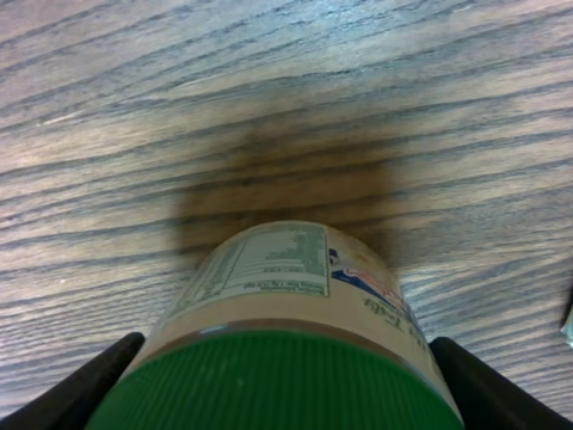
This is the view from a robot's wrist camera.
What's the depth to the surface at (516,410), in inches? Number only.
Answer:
2.3
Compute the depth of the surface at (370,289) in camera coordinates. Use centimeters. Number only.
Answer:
8.6
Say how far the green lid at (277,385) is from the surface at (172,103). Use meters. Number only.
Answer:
0.084
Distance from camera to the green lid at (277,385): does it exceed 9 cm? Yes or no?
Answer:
No
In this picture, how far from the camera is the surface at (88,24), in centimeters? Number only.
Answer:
10.7
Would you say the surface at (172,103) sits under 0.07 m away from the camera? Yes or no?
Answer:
No
